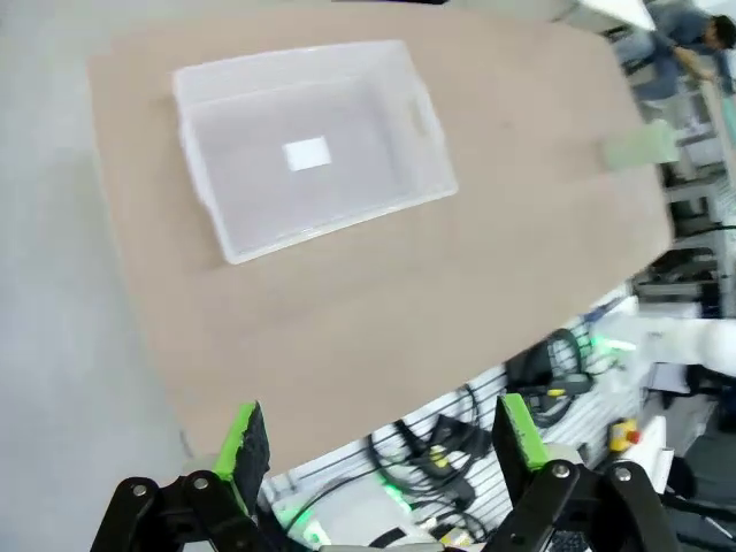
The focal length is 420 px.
is pixel (61,18) behind the desk at (380,286) depth-wise
Yes or no?
Yes
the depth at pixel (188,286), in centimeters? Number only.
42.8
Which has the lower depth value, pixel (719,353) or pixel (92,320)?
pixel (719,353)
What depth would a depth sensor at the camera report for pixel (423,346), in centimeters? Number only.
55.0
Depth-wise, which is further back, pixel (488,390) or pixel (680,370)?
pixel (680,370)
How much is the distance from pixel (92,320) to the desk at (380,286), in centimeters? Number only.
100.2
